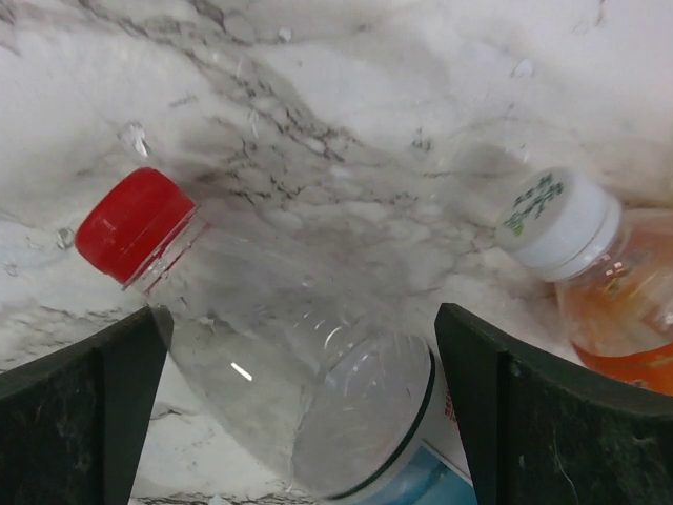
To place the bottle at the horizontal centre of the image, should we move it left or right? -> left
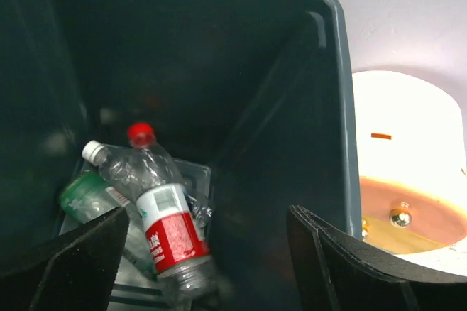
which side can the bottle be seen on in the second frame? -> left
